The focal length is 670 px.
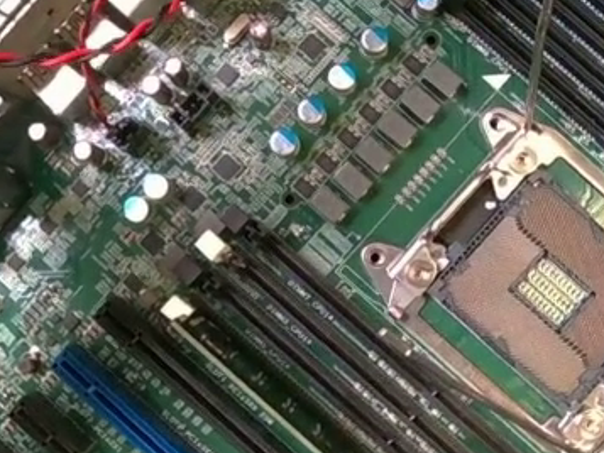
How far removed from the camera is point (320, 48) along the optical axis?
21.0 cm

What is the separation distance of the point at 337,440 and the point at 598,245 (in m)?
0.10

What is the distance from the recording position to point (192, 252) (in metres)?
0.21

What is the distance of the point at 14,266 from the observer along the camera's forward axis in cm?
21.4

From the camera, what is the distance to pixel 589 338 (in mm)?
204

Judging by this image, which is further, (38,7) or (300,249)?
(300,249)

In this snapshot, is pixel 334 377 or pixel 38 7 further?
pixel 334 377

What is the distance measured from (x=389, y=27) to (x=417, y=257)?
0.239 ft

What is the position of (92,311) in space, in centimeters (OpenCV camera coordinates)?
(-6.7, 2.7, 21.3)

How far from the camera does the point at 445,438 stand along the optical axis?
0.668ft

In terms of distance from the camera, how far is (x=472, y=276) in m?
0.21

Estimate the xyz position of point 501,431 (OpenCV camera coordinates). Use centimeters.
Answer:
(6.2, 6.4, 20.6)

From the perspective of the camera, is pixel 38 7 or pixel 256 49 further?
pixel 256 49

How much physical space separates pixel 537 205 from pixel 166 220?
11.6 cm

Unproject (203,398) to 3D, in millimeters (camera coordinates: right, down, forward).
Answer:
(-30, 52, 201)

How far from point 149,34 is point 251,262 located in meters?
0.08

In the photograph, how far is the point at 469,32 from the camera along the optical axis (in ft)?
0.69

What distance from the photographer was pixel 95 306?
214 mm

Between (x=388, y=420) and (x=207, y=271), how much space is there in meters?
0.07

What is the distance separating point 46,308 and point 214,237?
0.07 m

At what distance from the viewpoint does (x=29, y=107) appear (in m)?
0.21
